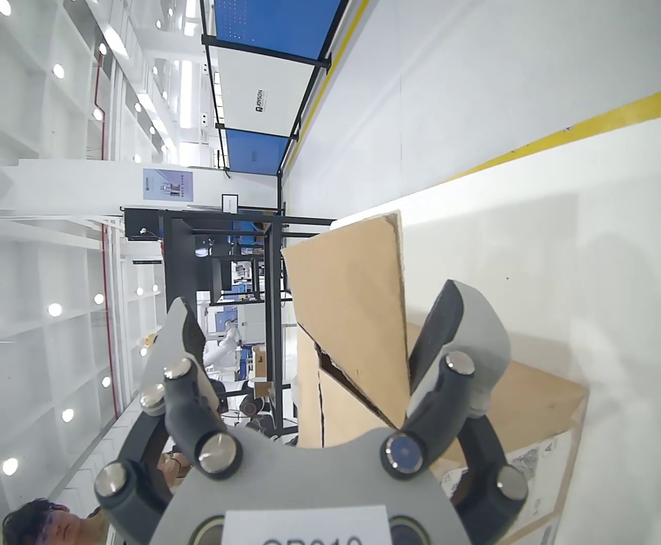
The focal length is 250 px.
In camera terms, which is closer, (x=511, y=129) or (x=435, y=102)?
(x=511, y=129)

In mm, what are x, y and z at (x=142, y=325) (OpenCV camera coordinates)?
(-3560, 1055, 4812)

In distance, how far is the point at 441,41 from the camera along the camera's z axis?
1.059 meters

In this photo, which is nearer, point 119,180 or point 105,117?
point 119,180

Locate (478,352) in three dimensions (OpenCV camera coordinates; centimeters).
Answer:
(4.8, 2.5, 7.6)

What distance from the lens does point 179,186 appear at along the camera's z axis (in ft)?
9.250

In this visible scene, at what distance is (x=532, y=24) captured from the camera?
683 mm

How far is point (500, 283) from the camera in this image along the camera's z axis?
0.796ft

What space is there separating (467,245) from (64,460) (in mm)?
5455

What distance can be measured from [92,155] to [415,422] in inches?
210.83

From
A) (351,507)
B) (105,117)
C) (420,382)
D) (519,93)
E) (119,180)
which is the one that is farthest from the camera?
(105,117)

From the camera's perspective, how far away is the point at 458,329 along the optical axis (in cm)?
7.9

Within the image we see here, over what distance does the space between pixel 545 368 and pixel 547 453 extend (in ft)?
0.240

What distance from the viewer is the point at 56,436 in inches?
121.76

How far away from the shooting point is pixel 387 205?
0.449 meters

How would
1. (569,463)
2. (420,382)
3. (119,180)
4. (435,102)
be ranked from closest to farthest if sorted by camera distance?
(420,382) → (569,463) → (435,102) → (119,180)

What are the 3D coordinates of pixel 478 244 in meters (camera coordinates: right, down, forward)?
(0.167, -0.030, 0.267)

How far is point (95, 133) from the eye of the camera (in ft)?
11.883

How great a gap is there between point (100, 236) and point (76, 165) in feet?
7.210

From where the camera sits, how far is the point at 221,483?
0.053 meters

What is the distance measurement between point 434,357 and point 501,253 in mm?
218

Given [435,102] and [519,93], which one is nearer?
[519,93]

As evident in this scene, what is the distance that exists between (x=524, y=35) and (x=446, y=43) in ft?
1.387
